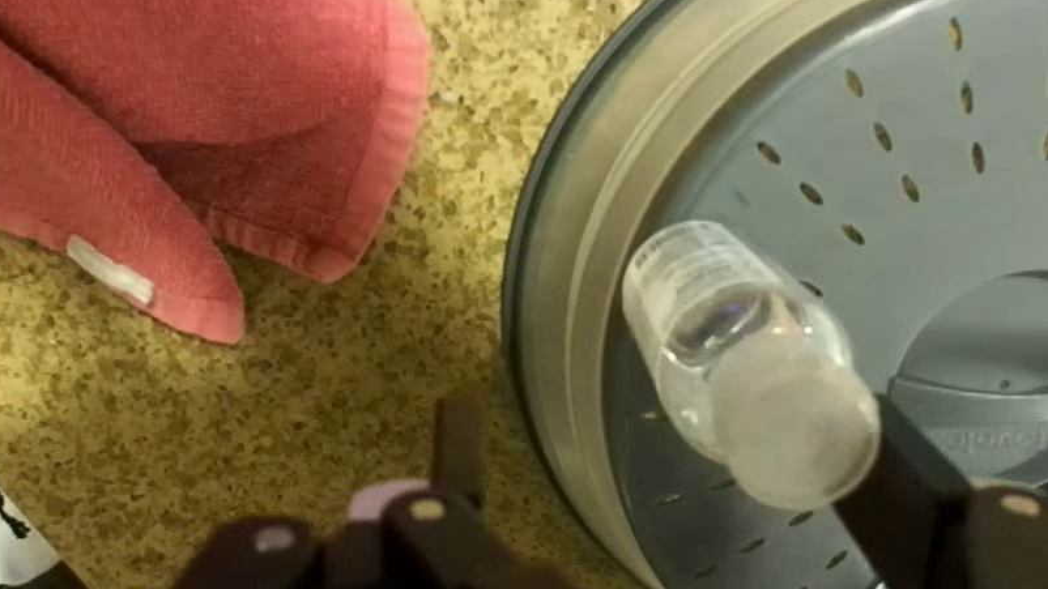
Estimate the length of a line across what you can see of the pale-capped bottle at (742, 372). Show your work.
Real span ≈ 3.4 cm
Endpoints: (684, 439), (810, 295)
Span in the image = √((810 - 684)² + (439 - 295)²) = 191 px
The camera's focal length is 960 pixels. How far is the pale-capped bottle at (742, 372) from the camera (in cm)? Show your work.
Depth = focal length × real span / span in the image = 960 × 3.4 / 191 = 17.1 cm
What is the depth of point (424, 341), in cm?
32.9
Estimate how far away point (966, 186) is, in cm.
22.8
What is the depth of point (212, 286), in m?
0.30
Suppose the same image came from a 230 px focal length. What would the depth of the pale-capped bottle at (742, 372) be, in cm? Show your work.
Depth = focal length × real span / span in the image = 230 × 3.4 / 191 = 4.1 cm
